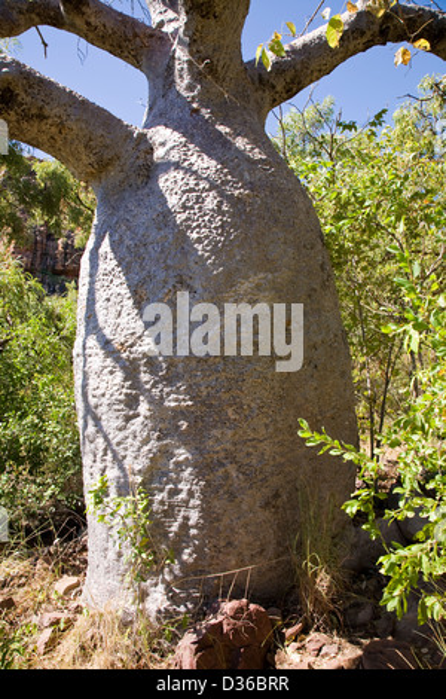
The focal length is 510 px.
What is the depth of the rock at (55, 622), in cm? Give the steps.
Endpoints: (37, 619), (73, 621)
Real span ≈ 13.5 cm
Span in pixels = √((73 − 37)² + (621 − 619)²) = 36 px
Depth = focal length × real span / span in pixels = 510 × 13.5 / 36 = 191.2 cm
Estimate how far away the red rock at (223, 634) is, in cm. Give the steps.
Endpoints: (176, 646), (273, 646)
Real span ≈ 30.5 cm
Span in pixels = 273 − 176 = 97 px
Depth = focal length × real span / span in pixels = 510 × 30.5 / 97 = 160.4 cm
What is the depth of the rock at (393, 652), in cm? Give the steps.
Endpoints: (362, 657), (415, 657)
Real span ≈ 17.0 cm
Span in pixels = 415 − 362 = 53 px
Depth = focal length × real span / span in pixels = 510 × 17.0 / 53 = 163.6 cm
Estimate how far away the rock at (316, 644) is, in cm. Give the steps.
Endpoints: (326, 634), (308, 654)
Real span ≈ 8.8 cm
Span in pixels = √((326 − 308)² + (654 − 634)²) = 27 px
Depth = focal length × real span / span in pixels = 510 × 8.8 / 27 = 166.2 cm
